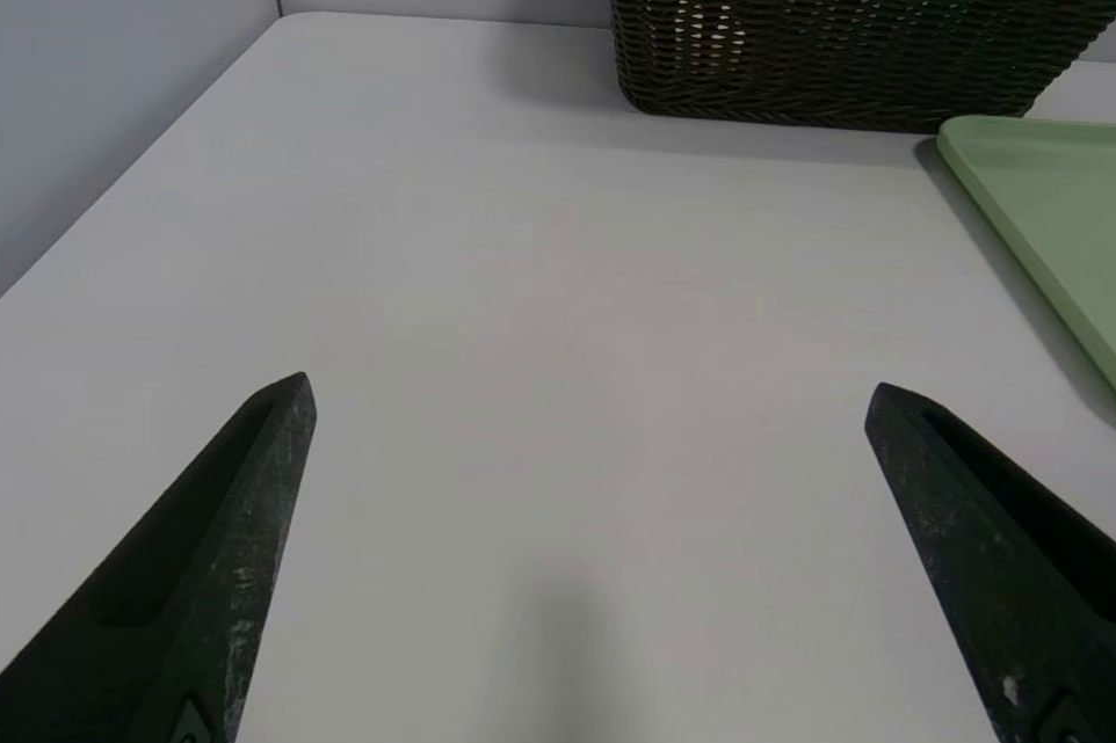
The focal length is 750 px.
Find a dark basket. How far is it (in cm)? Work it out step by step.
Pixel: (875, 65)
Edge pixels: (618, 66), (1067, 66)
Size in the image = 1067 - 618 = 449 px
Real size ≈ 24.1 cm
Distance = focal length · real size / size in the image = 750 · 24.1 / 449 = 40.3 cm
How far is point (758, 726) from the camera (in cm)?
17.9
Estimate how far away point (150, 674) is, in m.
0.067
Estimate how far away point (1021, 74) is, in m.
0.402
